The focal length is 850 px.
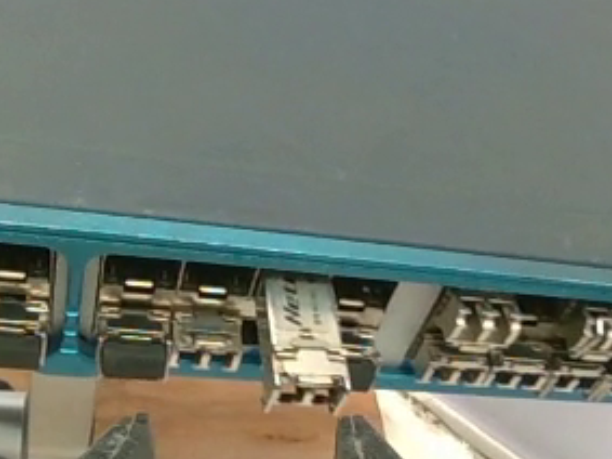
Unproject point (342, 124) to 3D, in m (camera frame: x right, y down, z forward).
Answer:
(0.008, -0.022, 0.183)

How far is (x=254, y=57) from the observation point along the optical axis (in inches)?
7.62

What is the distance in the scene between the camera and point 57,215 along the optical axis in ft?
0.47

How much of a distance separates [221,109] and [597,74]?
0.362 feet

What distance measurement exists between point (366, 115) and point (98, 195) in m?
0.07

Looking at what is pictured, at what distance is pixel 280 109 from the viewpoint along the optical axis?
0.595 feet

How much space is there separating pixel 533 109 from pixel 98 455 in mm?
137

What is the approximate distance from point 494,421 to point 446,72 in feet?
1.24

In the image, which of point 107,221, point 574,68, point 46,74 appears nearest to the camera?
point 107,221

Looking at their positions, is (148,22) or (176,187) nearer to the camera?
(176,187)

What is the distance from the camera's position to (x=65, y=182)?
5.87 inches

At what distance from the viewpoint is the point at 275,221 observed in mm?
157

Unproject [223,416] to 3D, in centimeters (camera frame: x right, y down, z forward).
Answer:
(-4.8, 10.9, 48.6)

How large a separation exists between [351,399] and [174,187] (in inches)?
15.13

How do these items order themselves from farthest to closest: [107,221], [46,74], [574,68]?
[574,68] → [46,74] → [107,221]

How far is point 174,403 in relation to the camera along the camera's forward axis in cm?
48.6

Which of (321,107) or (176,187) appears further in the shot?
(321,107)

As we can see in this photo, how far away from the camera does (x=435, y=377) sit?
0.18m

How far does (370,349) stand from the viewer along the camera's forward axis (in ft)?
0.56

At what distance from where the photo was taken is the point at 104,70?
176 mm

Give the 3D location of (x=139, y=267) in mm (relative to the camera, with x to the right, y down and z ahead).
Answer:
(-31, 7, 158)

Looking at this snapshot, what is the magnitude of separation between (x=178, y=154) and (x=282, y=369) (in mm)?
46

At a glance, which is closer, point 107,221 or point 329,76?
point 107,221
